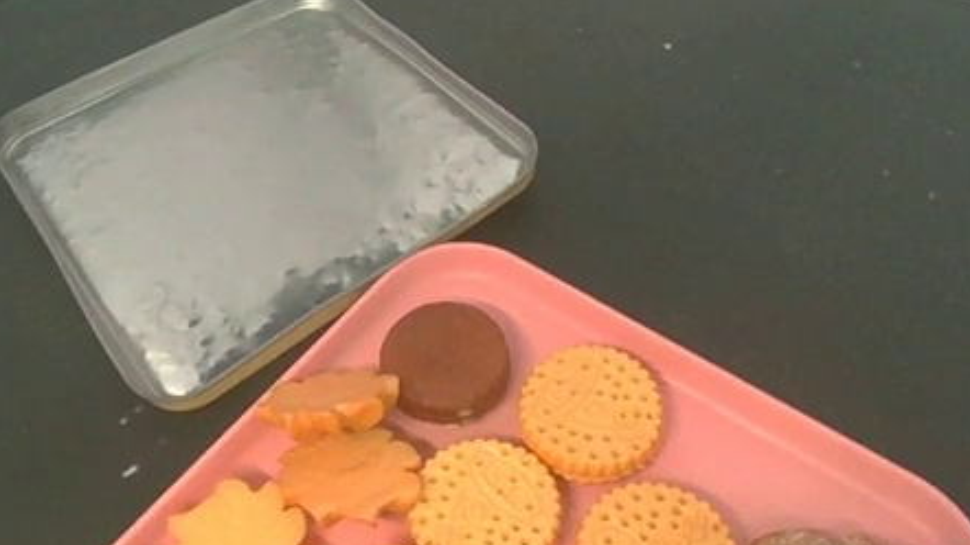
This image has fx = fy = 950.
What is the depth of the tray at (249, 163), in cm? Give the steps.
Physical span ≈ 18.6 cm
Edges: (69, 282), (426, 53)
Span in pixels = √((426 - 69)² + (282 - 53)²) = 424 px
Depth = focal length · physical span / span in pixels = 950 · 18.6 / 424 = 41.7 cm
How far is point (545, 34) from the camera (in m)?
0.460
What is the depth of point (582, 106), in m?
0.423
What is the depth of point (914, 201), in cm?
37.5
